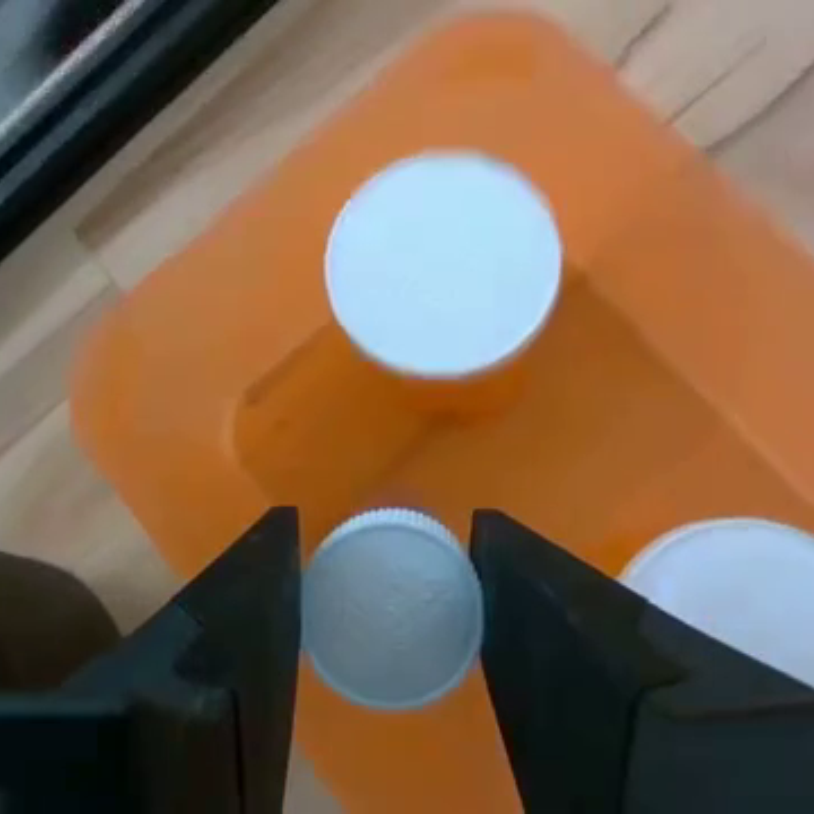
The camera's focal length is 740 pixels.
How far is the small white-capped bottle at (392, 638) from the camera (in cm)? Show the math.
Physical size ≈ 2.7 cm
Opposite edges: (392, 509), (392, 708)
Size in the image = 708 - 509 = 199 px
Depth = focal length × physical size / size in the image = 740 × 2.7 / 199 = 10.0 cm
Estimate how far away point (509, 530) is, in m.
0.10
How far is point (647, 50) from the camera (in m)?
0.20
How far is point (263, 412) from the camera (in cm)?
21.1
